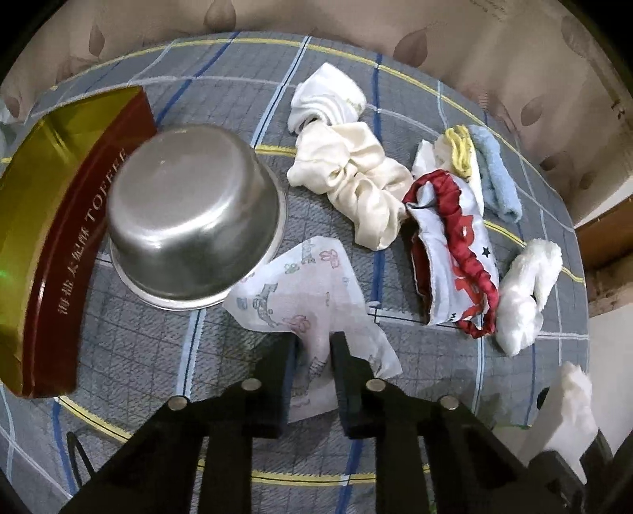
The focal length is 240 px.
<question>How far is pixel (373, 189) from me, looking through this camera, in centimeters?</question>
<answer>Approx. 13.8 cm.</answer>
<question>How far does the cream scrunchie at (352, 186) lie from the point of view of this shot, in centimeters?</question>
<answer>Approx. 13.9 cm.</answer>
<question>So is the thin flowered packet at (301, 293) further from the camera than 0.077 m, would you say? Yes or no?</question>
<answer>Yes.</answer>
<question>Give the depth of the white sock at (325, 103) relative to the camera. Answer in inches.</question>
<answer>Approx. 5.8 in.</answer>
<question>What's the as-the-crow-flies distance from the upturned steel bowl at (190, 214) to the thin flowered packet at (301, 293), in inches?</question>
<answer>Approx. 2.7 in.</answer>
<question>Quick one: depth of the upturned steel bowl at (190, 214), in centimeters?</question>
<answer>Approx. 10.1 cm.</answer>
